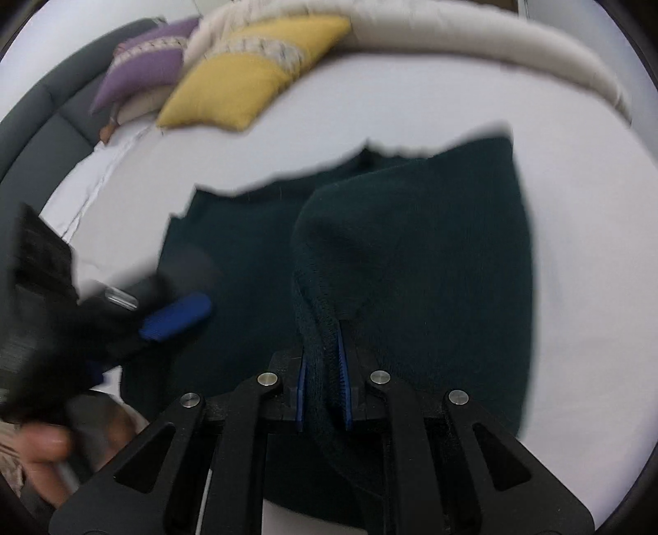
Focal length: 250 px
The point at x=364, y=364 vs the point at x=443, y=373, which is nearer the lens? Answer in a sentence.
Looking at the point at x=364, y=364 and the point at x=443, y=373, the camera sits closer to the point at x=364, y=364.
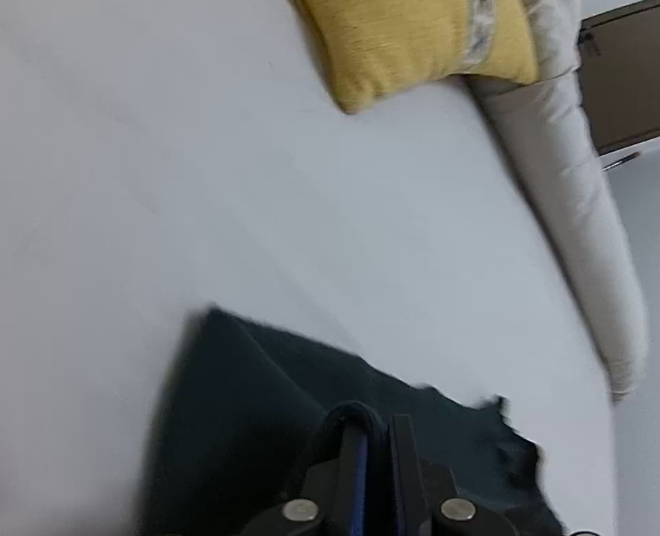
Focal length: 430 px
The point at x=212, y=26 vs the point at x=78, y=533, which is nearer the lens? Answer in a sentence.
Looking at the point at x=212, y=26 and the point at x=78, y=533, the camera sits closer to the point at x=78, y=533.
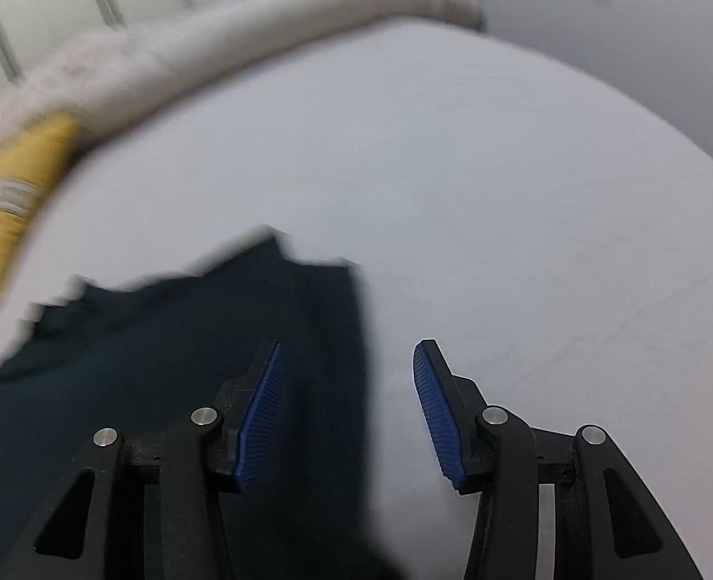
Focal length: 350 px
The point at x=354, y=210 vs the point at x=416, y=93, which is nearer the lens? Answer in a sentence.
Looking at the point at x=354, y=210 and the point at x=416, y=93, the camera sits closer to the point at x=354, y=210.
